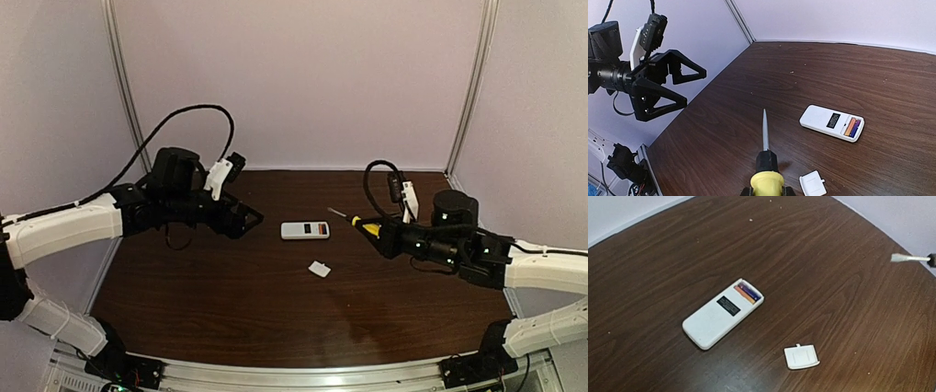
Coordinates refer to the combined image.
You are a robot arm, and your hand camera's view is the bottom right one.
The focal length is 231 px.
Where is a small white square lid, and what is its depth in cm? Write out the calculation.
Location: (801, 357)
Edges: (798, 343), (804, 368)
Apparent span = √((804 - 798)² + (368 - 343)²) = 26 px
Physical span ≈ 4.0 cm
Depth = focal length × physical span / apparent span = 231 × 4.0 / 26 = 35.5 cm
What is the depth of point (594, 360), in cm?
28.9
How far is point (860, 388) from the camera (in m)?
0.322
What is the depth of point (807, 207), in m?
0.579
